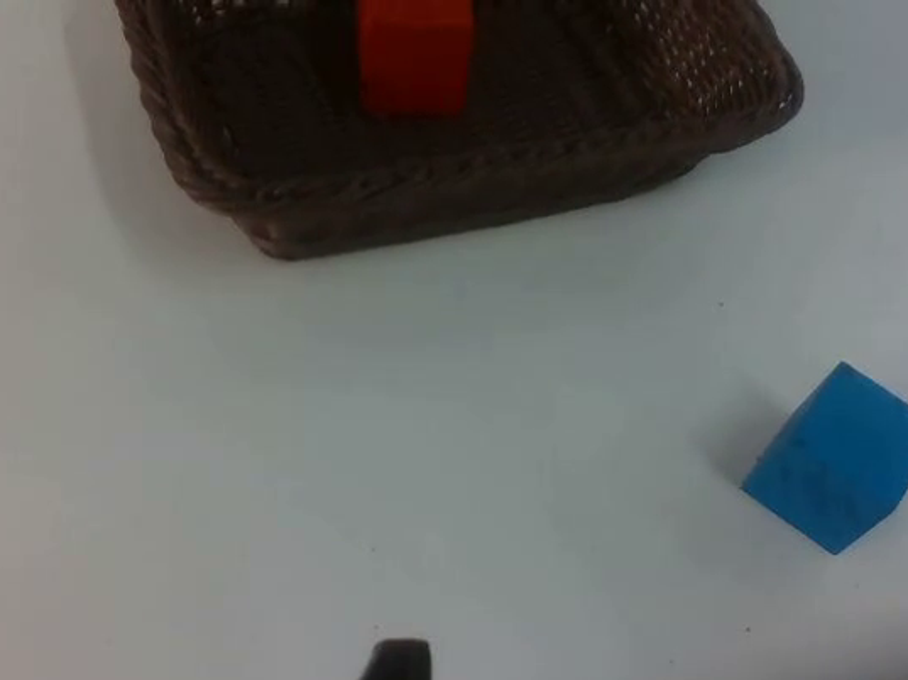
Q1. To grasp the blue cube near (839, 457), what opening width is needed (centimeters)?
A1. 5.3

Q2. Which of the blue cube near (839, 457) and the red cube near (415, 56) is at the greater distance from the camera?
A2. red cube

